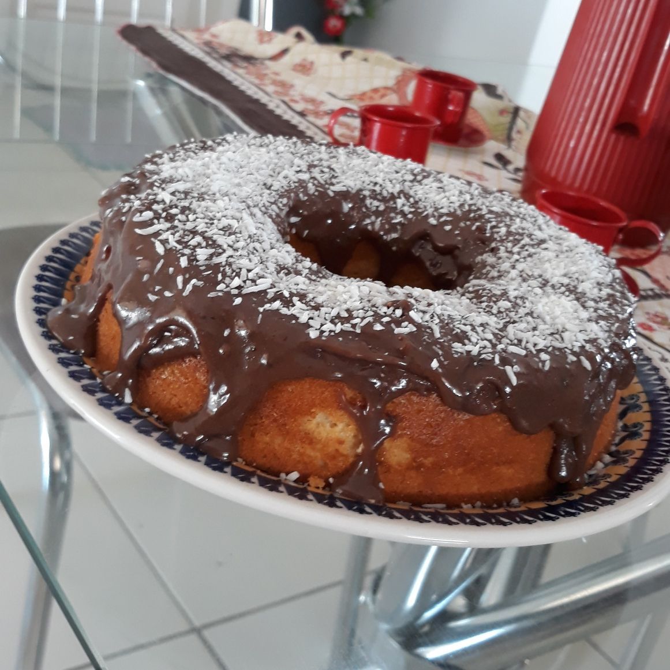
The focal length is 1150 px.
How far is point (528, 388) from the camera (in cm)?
48.6
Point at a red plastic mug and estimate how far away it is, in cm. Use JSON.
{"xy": [597, 221], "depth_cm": 69.5}
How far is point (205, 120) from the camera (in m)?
0.867
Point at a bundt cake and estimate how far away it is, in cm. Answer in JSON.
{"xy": [353, 324], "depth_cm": 48.1}
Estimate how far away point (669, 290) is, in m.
0.760
